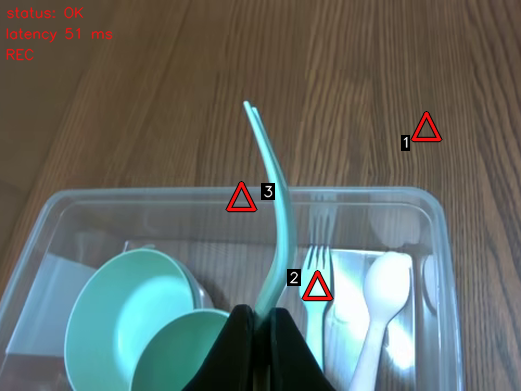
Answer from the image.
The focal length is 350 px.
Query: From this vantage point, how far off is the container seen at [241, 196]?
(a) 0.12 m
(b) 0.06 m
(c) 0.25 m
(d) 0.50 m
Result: (c) 0.25 m
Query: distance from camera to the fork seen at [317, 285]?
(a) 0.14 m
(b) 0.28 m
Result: (b) 0.28 m
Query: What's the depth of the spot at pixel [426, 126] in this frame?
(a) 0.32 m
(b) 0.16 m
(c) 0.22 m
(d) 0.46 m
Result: (a) 0.32 m
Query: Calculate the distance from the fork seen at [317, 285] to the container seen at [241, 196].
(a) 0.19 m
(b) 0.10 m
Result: (b) 0.10 m
